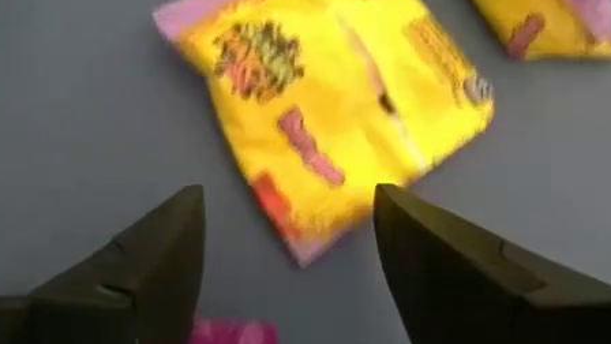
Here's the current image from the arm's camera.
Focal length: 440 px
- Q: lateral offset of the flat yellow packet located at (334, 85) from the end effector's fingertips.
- 1.3 centimeters right
